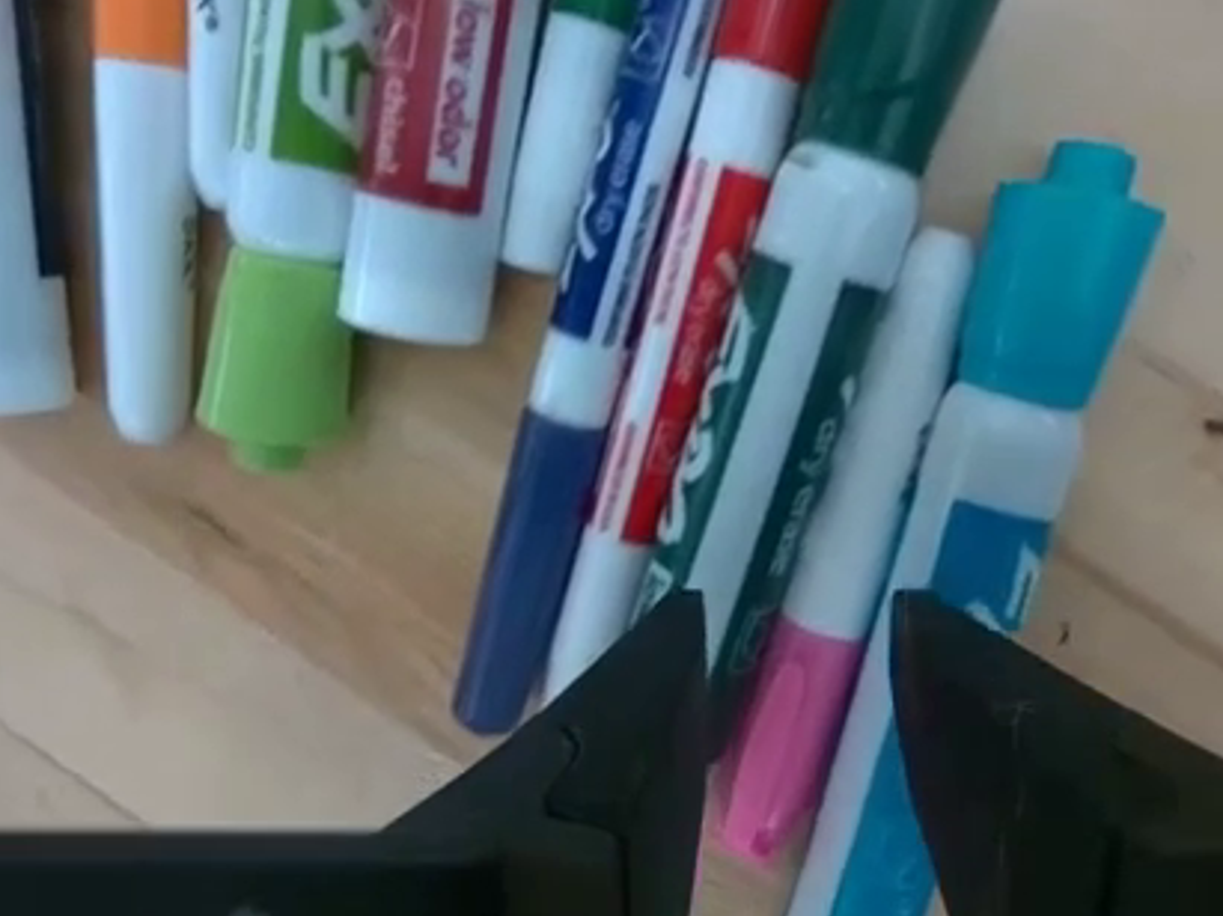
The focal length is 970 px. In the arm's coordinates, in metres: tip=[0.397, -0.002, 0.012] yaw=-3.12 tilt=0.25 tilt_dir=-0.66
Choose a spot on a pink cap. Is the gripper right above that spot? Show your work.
Pink cap: at (778, 762)
Where the gripper would land: (809, 587)
Offset right in the image ≈ -0.004 m
Offset up in the image ≈ -0.024 m
Image right, in the arm's axes = (cos(yaw), sin(yaw)) = (cos(-3.12), sin(-3.12)) = (-1.000, -0.022)
Image up, in the arm's axes = (-sin(yaw), cos(yaw)) = (0.022, -1.000)
Move = offset right × image right + offset up × image up = -0.004 × (-1.000, -0.022) + (-0.024) × (0.022, -1.000) = (0.003, 0.024) m
Target = tip + move = (0.397, -0.002) + (0.003, 0.024) = (0.400, 0.022) m
Distance to move = √(0.003² + 0.024²) = 0.024 m
Lined up (within 0.02 m)? 0.024 ≥ 0.02, so no
